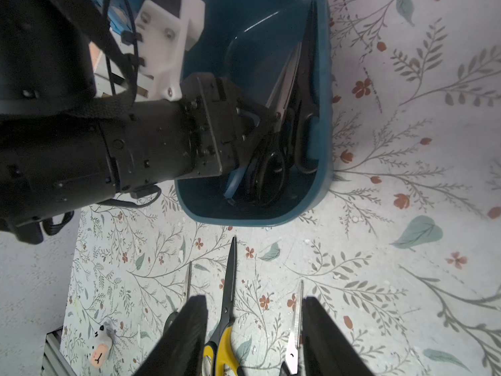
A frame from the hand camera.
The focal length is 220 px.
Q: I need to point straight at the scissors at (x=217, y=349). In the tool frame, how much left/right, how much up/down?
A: left by 4.0 centimeters and down by 18.4 centimeters
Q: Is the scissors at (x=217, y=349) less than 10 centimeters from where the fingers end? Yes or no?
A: no
